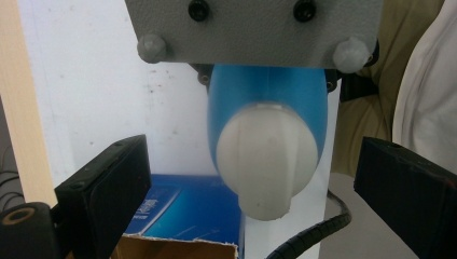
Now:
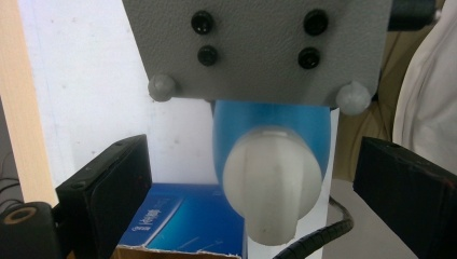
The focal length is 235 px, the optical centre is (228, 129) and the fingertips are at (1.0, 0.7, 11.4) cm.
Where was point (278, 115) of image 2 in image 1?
[273, 90]
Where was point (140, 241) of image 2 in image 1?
[137, 229]
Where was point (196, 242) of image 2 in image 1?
[193, 230]
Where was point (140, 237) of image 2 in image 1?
[137, 226]
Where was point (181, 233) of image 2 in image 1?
[178, 222]
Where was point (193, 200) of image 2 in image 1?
[191, 190]
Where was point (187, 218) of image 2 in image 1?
[184, 208]
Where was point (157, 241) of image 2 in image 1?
[154, 229]
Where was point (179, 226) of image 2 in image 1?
[176, 215]
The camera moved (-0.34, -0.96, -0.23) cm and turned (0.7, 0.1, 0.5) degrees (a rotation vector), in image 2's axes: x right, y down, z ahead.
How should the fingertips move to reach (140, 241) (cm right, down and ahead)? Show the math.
Match in image 1: (137, 229)
Lens distortion: small
Corrected for the turn = (137, 229) rotated by (-0.7, -0.1, -0.5) degrees = (137, 233)
Shift in y = 233 − 241 = -8 px, too small to triangulate
Estimated depth ≈ 26.3 cm
Right of the camera ≈ -10.0 cm
Down from the camera ≈ 12.6 cm
From the fingertips = (right, down, depth) − fingertips = (-10.0, 12.6, 26.3) − (1.0, 0.7, 11.4) = (-11.0, 11.9, 14.9) cm
Would closing now pinch that exact spot? no
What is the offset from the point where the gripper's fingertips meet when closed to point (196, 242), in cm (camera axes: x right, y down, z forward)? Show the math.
Match in image 1: (193, 230)
Lens distortion: small
Corrected for the turn = (193, 230) rotated by (-0.7, -0.1, -0.5) degrees = (193, 234)
Shift in y = 234 − 242 = -8 px, too small to triangulate
Estimated depth ≈ 26.1 cm
Right of the camera = (x − centre x) × depth ÷ focal length = (196 − 228) × 26.1 ÷ 235 = -3.6 cm
Down from the camera = (y − centre y) × depth ÷ focal length = (242 − 129) × 26.1 ÷ 235 = 12.6 cm
From the fingertips = (right, down, depth) − fingertips = (-3.6, 12.6, 26.1) − (1.0, 0.7, 11.4) = (-4.6, 11.9, 14.7) cm
Would closing now pinch that exact spot? no
